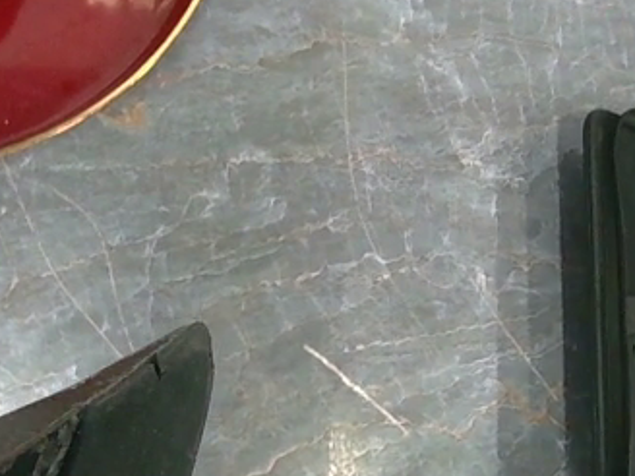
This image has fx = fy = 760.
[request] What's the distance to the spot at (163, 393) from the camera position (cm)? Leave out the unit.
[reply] 12.6
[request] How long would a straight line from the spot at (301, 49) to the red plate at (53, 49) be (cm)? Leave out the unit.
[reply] 11.4
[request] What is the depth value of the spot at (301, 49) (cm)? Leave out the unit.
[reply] 39.0
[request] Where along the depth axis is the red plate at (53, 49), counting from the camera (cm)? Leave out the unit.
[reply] 35.1
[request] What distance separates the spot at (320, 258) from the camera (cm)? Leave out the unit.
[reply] 37.8
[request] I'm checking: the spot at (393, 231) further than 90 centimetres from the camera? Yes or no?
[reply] no
